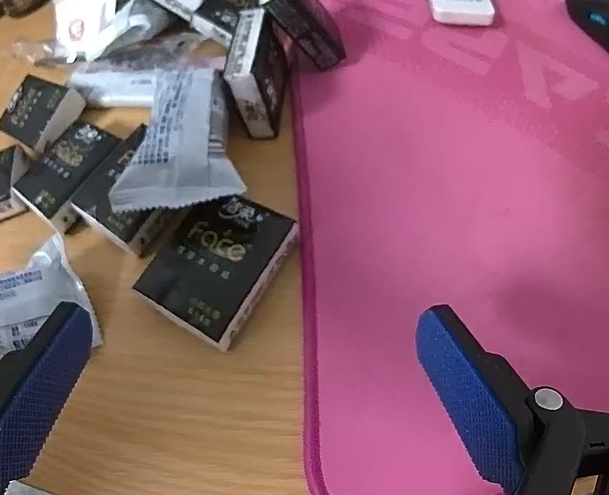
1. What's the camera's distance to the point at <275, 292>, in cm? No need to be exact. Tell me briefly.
In this image, the depth of the point at <275, 292> is roughly 19cm.
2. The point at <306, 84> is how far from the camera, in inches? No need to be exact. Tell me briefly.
Relative to the camera, the point at <306, 84> sits at a depth of 9in.
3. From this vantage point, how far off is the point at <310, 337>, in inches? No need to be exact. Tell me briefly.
From the viewpoint of this photo, the point at <310, 337> is 7in away.
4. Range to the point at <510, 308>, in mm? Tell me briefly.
From the viewpoint of this photo, the point at <510, 308> is 171mm away.
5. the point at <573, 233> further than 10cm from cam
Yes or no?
yes
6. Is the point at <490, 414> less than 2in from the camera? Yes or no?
no
